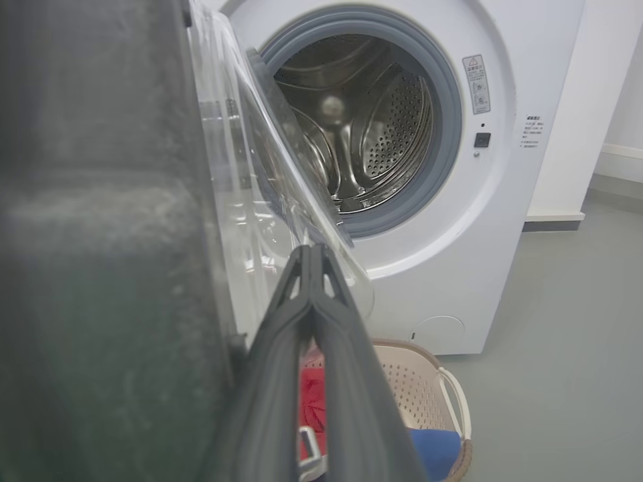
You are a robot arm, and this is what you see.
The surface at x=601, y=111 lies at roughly 102.4 cm from the camera.
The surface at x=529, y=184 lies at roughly 51.1 cm from the camera.
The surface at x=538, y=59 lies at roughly 42.4 cm from the camera.
